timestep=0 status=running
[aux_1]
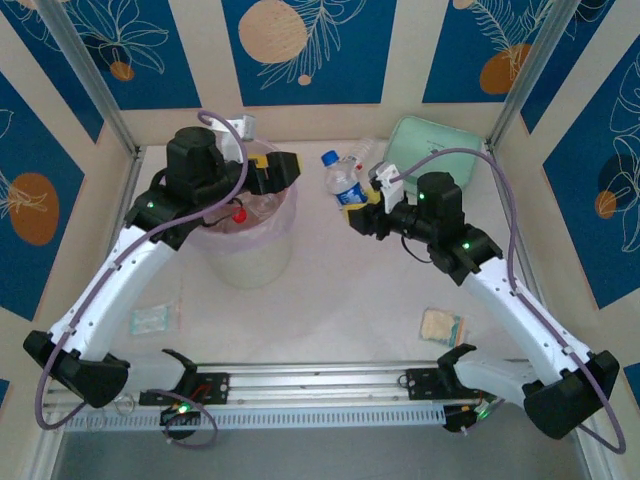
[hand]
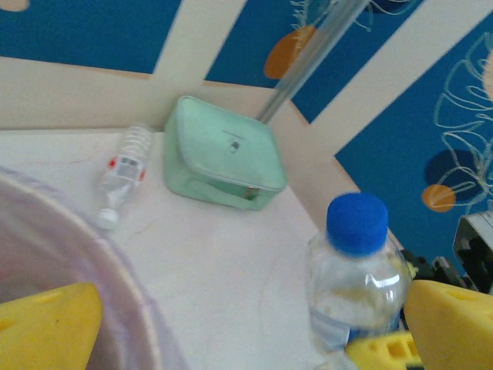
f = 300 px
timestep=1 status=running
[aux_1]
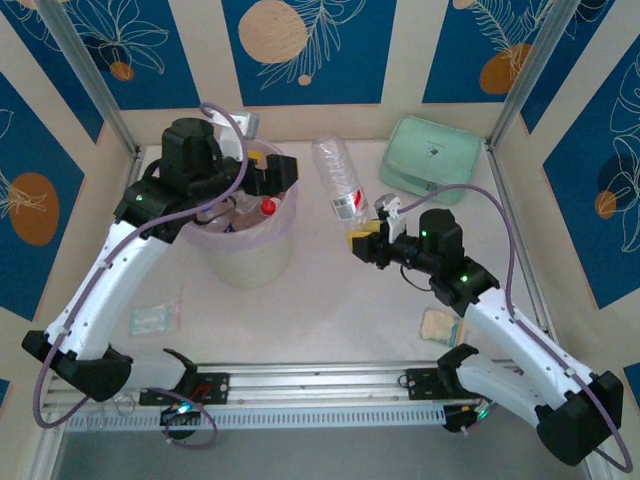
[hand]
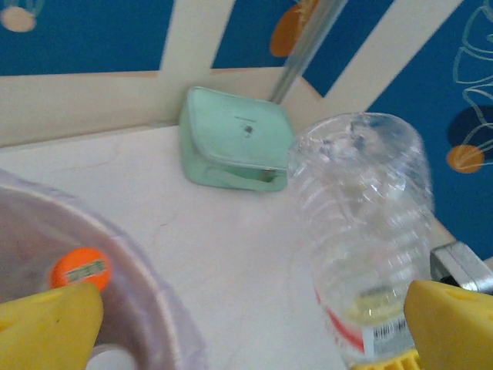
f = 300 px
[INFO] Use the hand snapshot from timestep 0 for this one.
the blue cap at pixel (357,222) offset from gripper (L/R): 5.3 centimeters to the right
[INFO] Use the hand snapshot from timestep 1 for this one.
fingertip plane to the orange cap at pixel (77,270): 6.5 centimeters
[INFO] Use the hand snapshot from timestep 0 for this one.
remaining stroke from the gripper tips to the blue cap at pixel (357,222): 5.9 centimeters
